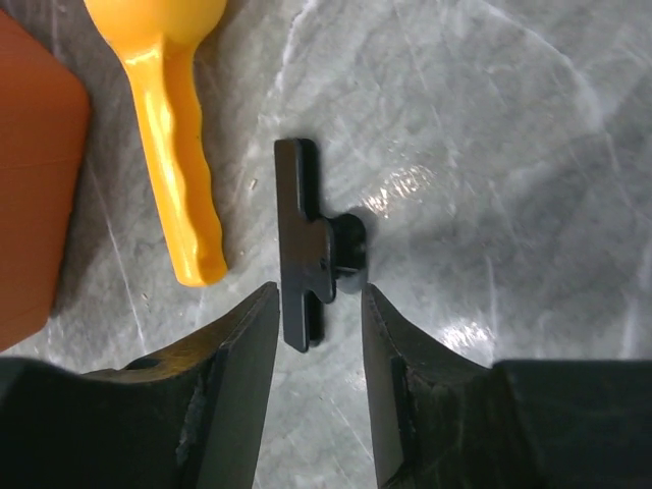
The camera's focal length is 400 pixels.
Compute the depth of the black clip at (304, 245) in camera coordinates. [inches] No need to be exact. 7 inches
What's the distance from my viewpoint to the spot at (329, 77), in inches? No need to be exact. 7 inches
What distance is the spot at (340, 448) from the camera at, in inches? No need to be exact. 8 inches
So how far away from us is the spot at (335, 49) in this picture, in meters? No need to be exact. 0.16 meters
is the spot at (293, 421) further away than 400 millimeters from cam No
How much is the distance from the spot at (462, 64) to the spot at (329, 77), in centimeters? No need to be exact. 5 centimeters
